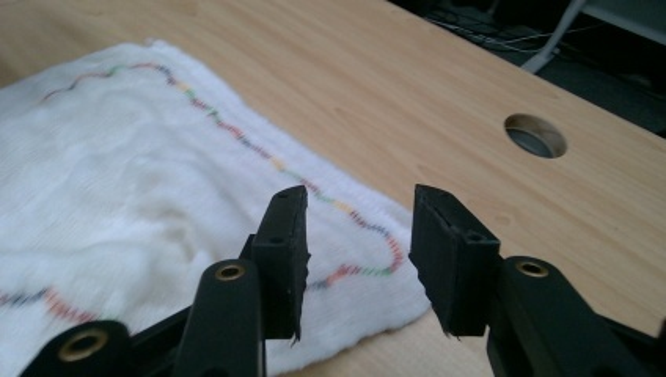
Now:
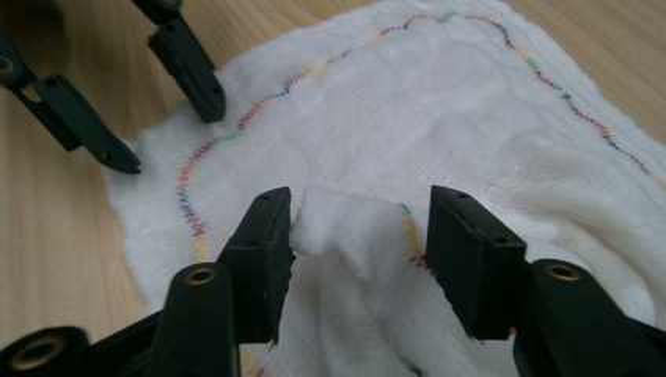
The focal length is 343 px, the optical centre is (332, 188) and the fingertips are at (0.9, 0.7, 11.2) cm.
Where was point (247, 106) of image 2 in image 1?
out of view
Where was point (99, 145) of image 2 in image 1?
out of view
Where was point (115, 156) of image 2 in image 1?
out of view
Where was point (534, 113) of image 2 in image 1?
[167, 137]
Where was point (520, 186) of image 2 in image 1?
[138, 199]
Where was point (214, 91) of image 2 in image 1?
out of view
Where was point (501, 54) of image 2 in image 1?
[159, 92]
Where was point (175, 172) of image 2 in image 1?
out of view
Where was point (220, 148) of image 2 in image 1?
out of view
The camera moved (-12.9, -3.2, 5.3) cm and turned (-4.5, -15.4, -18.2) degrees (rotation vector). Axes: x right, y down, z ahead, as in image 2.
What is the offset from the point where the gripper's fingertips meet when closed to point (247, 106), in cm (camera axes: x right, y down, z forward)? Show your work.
Match in image 1: out of view, so can't triangulate
Estimated depth: about 16.7 cm
Right of the camera = (x - centre x) * depth / focal length = (247 - 332) * 16.7 / 343 = -4.1 cm
Down from the camera = (y - centre y) * depth / focal length = (106 - 188) * 16.7 / 343 = -4.0 cm
From the fingertips = (right, down, depth) - fingertips = (-4.1, -4.0, 16.7) - (0.9, 0.7, 11.2) = (-5.0, -4.7, 5.5) cm
Would closing now pinch that exact spot? no
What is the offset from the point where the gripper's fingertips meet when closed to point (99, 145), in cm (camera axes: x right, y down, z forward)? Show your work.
Match in image 1: out of view, so can't triangulate
Estimated depth: about 11.8 cm
Right of the camera = (x - centre x) * depth / focal length = (99 - 332) * 11.8 / 343 = -8.0 cm
Down from the camera = (y - centre y) * depth / focal length = (145 - 188) * 11.8 / 343 = -1.5 cm
From the fingertips = (right, down, depth) - fingertips = (-8.0, -1.5, 11.8) - (0.9, 0.7, 11.2) = (-8.9, -2.2, 0.6) cm
Would closing now pinch that exact spot? no
